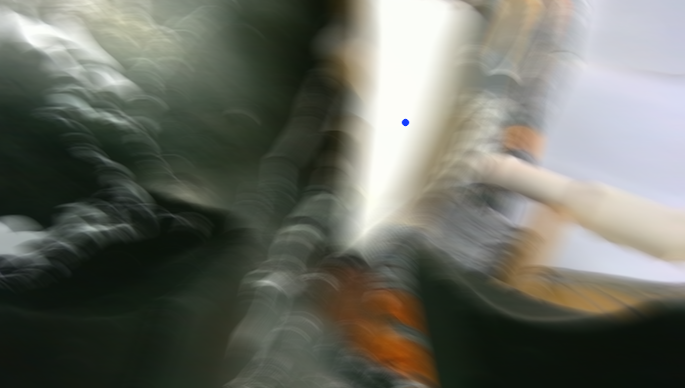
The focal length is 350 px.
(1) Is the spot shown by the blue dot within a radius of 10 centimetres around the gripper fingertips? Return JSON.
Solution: {"answer": true}
